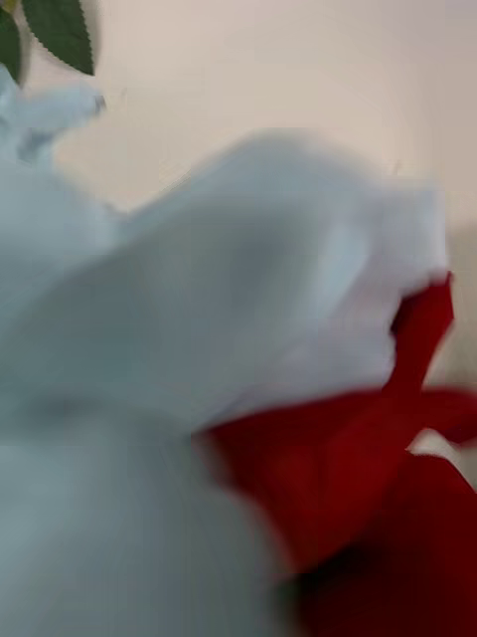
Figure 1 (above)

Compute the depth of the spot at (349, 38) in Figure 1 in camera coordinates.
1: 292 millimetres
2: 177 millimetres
2
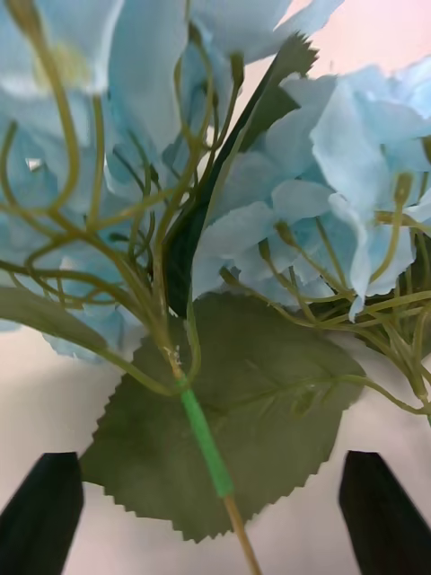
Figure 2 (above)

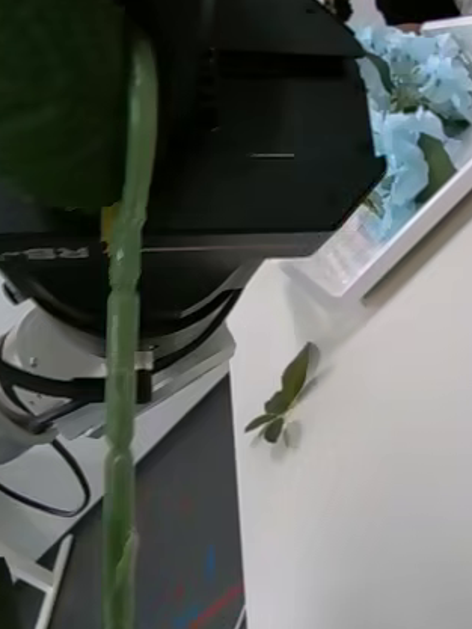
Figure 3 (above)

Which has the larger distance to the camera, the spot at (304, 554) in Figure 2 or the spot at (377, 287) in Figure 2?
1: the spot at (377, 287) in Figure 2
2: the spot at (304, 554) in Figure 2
2
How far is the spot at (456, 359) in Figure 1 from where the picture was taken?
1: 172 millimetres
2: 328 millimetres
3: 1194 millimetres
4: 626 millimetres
1
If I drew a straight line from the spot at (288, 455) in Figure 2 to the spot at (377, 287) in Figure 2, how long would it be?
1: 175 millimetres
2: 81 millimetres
2
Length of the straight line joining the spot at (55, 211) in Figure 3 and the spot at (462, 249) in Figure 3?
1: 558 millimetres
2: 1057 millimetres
1
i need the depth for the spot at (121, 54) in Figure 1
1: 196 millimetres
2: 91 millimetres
1
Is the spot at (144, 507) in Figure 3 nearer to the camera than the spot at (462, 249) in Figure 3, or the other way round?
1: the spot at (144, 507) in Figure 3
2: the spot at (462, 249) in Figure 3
2
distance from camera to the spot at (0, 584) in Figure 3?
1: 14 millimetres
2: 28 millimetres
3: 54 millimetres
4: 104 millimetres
4
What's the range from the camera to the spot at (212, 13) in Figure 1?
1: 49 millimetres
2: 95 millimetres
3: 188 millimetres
3
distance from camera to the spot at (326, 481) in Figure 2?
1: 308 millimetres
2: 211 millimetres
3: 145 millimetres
3
